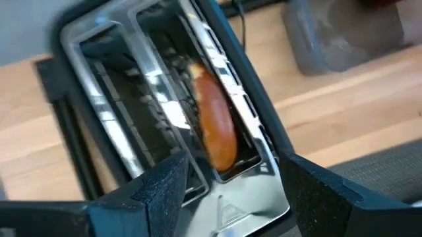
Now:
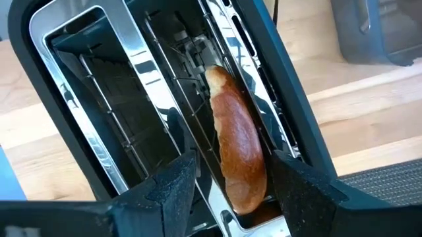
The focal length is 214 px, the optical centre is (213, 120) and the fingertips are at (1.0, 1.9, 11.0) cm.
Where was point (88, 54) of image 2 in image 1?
[102, 61]
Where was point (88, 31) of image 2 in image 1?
[108, 41]
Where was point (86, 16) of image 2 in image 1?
[108, 29]
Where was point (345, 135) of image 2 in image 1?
[311, 135]
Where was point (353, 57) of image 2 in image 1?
[307, 71]
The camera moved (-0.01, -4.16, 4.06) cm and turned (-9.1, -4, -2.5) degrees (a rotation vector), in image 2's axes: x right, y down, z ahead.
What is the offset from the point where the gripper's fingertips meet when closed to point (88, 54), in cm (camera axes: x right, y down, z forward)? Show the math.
Same point in image 1: (102, 61)
Lens distortion: small
Without the rotation = (102, 61) rotated by (9.1, 4, 2.5) degrees = (118, 20)
Disparity in y = 20 - 54 = -34 px
Pixels from centre = 20 - 120 = -100 px
Depth = (focal length * move down - pixels from centre * move ahead) / disparity = (214 * (-4.16) - (-100) * 4.06) / (-34) = (-890.24 - (-406)) / (-34) = -484.24 / (-34) = 14.2 cm
Right of the camera: about -8.4 cm
Down from the camera: about -4.5 cm
Offset = (right, down, depth) - fingertips = (-8.4, -4.5, 14.2) - (1.0, 1.9, 11.0) = (-9.4, -6.4, 3.2) cm
Between the fingers? no
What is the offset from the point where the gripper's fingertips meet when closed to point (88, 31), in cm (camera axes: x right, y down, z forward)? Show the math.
Same point in image 1: (108, 41)
Lens distortion: small
Without the rotation = (108, 41) rotated by (9.1, 4, 2.5) degrees = (123, -2)
Disparity in x = 123 - 88 = 35 px
Pixels from centre = 123 - 213 = -90 px
Depth = (focal length * move right - pixels from centre * move ahead) / disparity = (214 * (-0.01) - (-90) * 4.06) / 35 = (-2.14 - (-365.4)) / 35 = 363.26 / 35 = 10.4 cm
Right of the camera = (x - centre x) * depth / focal length = (88 - 213) * 10.4 / 214 = -6.1 cm
Down from the camera = (y - centre y) * depth / focal length = (31 - 120) * 10.4 / 214 = -4.3 cm
Offset = (right, down, depth) - fingertips = (-6.1, -4.3, 10.4) - (1.0, 1.9, 11.0) = (-7.1, -6.2, -0.6) cm
Between the fingers? no
